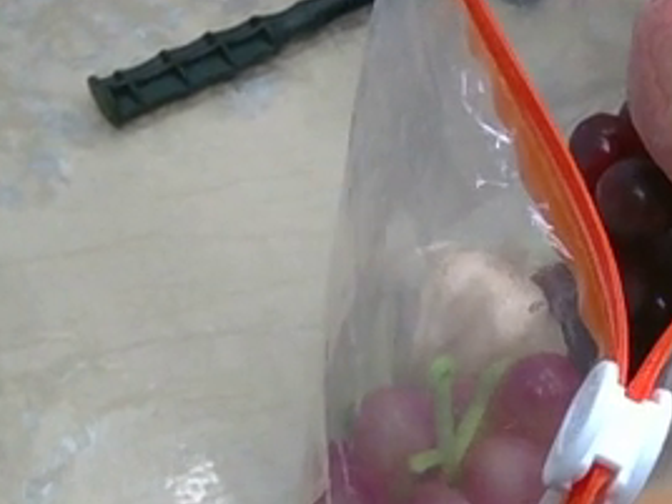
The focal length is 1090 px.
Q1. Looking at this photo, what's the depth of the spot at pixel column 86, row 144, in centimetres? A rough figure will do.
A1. 44

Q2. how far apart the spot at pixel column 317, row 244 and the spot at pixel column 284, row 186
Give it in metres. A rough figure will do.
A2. 0.03

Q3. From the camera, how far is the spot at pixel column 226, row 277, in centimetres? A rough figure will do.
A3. 41

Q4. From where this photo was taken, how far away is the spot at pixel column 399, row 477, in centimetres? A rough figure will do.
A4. 22

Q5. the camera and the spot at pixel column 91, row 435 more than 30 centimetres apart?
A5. Yes.

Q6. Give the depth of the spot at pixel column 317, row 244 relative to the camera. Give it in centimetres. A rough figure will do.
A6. 42

